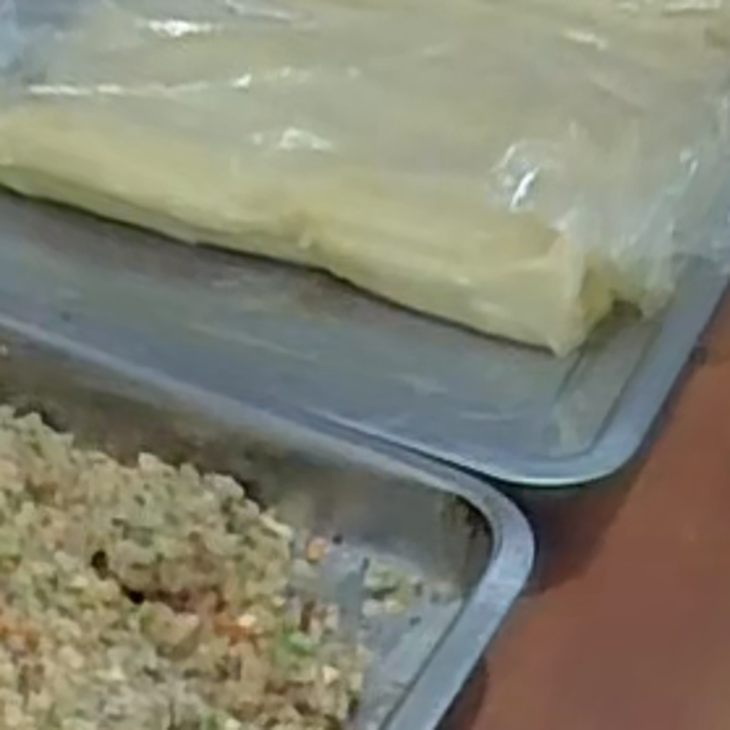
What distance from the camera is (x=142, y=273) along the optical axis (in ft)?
2.195

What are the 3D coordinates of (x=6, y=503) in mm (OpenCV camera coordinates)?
(-117, 45, 469)

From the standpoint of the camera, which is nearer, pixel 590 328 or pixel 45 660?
pixel 45 660

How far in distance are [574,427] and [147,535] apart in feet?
0.625

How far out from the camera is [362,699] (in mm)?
456

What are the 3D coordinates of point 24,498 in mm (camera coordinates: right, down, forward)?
(-112, 44, 474)

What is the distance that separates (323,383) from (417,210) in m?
0.084

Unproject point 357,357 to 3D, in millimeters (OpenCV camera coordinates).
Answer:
(-3, -3, 613)

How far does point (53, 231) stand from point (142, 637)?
0.280m

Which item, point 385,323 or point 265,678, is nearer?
point 265,678

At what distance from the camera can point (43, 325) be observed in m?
0.541

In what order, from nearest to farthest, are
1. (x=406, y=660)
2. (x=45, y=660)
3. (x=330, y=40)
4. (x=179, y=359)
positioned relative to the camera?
(x=45, y=660) → (x=406, y=660) → (x=179, y=359) → (x=330, y=40)

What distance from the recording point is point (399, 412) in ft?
1.952

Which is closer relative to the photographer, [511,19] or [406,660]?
[406,660]

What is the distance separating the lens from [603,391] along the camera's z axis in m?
0.601

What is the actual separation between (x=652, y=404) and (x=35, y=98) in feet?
1.053

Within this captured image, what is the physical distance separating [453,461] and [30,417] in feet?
0.534

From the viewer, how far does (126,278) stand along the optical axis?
2.189 ft

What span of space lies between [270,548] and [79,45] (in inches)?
12.30

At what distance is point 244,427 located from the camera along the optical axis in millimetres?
509

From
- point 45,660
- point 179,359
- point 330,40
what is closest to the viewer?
point 45,660

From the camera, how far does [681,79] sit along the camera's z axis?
756 mm

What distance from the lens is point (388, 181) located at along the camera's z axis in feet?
2.088
